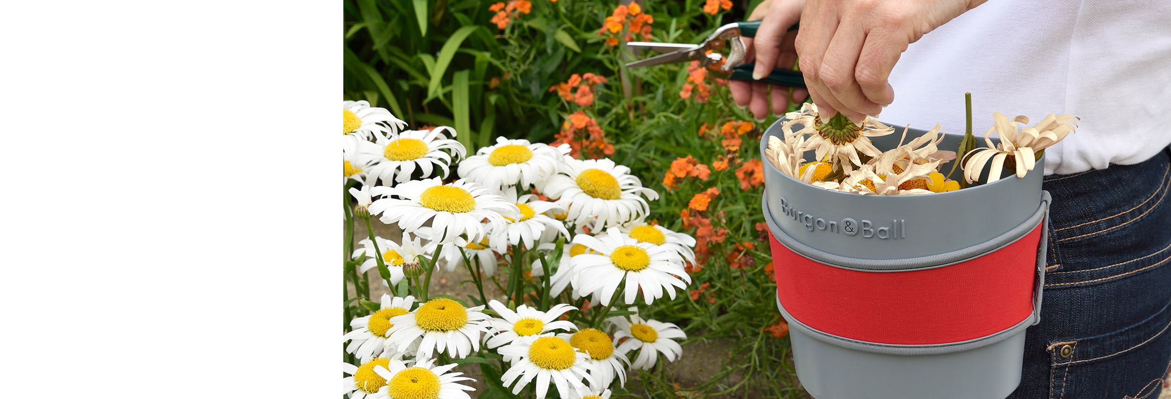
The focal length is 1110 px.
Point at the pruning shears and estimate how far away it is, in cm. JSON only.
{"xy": [718, 59], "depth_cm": 93.5}
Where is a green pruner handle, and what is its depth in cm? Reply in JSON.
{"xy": [770, 77], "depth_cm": 87.8}
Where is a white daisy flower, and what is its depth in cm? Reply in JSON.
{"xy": [444, 208], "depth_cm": 74.8}
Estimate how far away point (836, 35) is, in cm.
60.7
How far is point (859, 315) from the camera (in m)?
0.642
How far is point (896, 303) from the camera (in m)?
0.631
